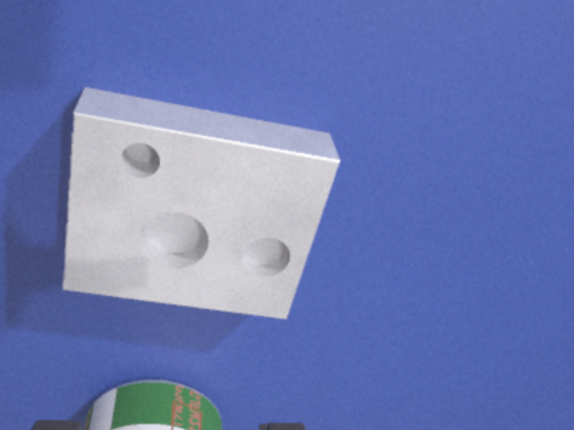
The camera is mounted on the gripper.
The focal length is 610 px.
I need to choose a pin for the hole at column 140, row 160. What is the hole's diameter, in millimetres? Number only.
12

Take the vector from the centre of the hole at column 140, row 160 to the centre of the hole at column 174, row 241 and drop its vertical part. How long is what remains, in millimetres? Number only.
33

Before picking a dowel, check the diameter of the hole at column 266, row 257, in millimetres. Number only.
17

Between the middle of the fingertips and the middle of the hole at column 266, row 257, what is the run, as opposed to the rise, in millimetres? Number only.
43

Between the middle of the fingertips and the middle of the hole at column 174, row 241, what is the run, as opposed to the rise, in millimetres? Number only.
26

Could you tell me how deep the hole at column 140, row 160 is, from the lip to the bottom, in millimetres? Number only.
11

